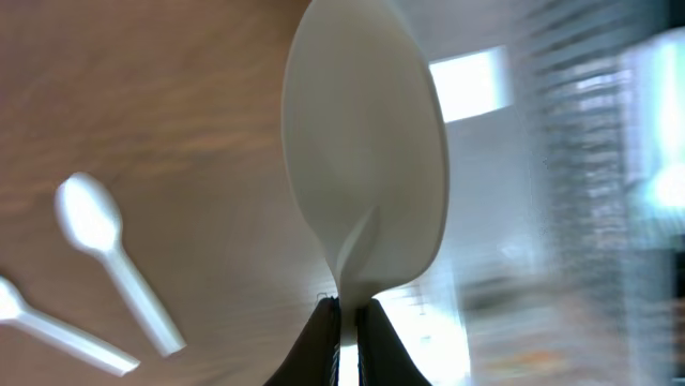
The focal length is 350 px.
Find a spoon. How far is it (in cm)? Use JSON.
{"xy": [89, 218], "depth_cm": 27.9}
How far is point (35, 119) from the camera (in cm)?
27.2
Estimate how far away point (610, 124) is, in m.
0.284
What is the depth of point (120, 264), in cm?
29.1
